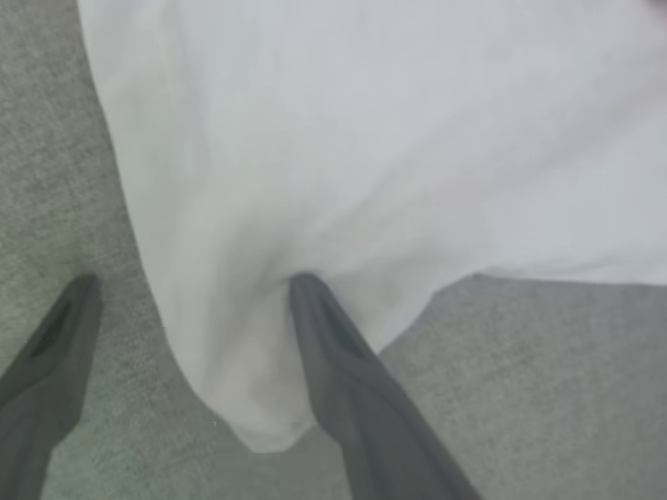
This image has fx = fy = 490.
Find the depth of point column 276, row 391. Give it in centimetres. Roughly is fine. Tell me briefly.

Its depth is about 11 centimeters.

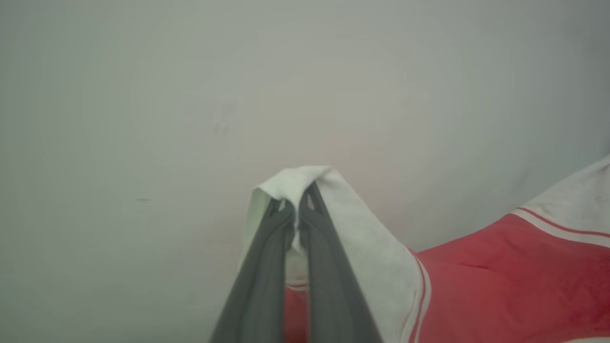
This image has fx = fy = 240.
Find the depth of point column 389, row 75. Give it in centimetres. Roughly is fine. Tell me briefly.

Its depth is about 35 centimeters.

